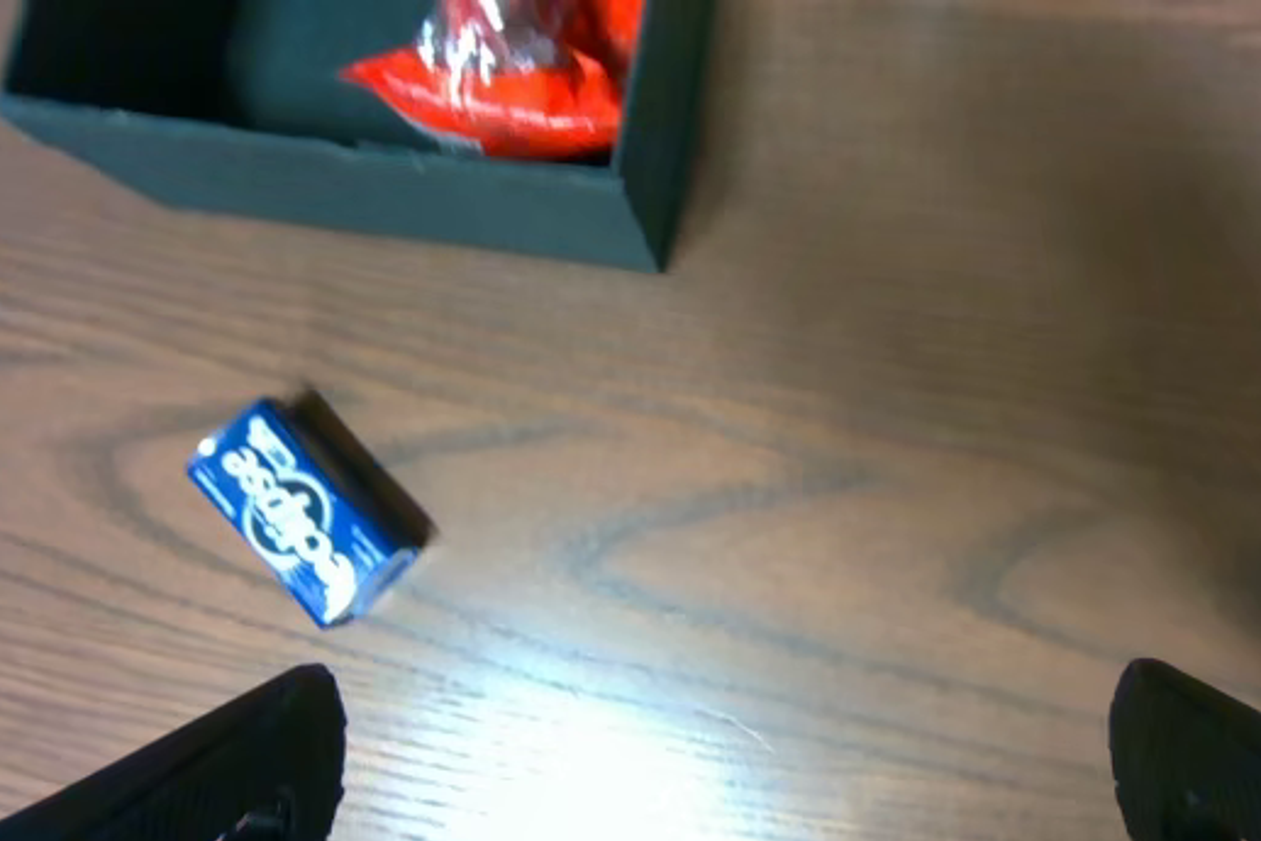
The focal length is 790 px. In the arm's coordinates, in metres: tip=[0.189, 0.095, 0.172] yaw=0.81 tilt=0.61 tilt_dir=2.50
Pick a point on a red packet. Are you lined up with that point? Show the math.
Red packet: at (510, 69)
Where the gripper would land if lowered vertically: (760, 627)
Error right in the image ≈ -0.074 m
Error up in the image ≈ 0.169 m
Image right, in the arm's axes = (cos(yaw), sin(yaw)) = (cos(0.81), sin(0.81)) = (0.689, 0.724)
Image up, in the arm's axes = (-sin(yaw), cos(yaw)) = (-0.724, 0.689)
Move = error right · image right + error up · image up = -0.074 · (0.689, 0.724) + 0.169 · (-0.724, 0.689) = (-0.173, 0.063) m
Goal = tip + move = (0.189, 0.095) + (-0.173, 0.063) = (0.016, 0.158) m
Length of the move = √((-0.173)² + 0.063²) = 0.184 m
Lined up (within 0.02 m)? 0.184 ≥ 0.02, so no
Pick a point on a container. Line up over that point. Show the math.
Container: at (335, 169)
Where the gripper would land if lowered vertically: (760, 627)
Error right in the image ≈ -0.127 m
Error up in the image ≈ 0.138 m
Image right, in the arm's axes = (cos(yaw), sin(yaw)) = (cos(0.81), sin(0.81)) = (0.689, 0.724)
Image up, in the arm's axes = (-sin(yaw), cos(yaw)) = (-0.724, 0.689)
Move = error right · image right + error up · image up = -0.127 · (0.689, 0.724) + 0.138 · (-0.724, 0.689) = (-0.187, 0.003) m
Goal = tip + move = (0.189, 0.095) + (-0.187, 0.003) = (0.002, 0.098) m
Length of the move = √((-0.187)² + 0.003²) = 0.187 m
Already lined up (within 0.02 m)? 0.187 ≥ 0.02, so no
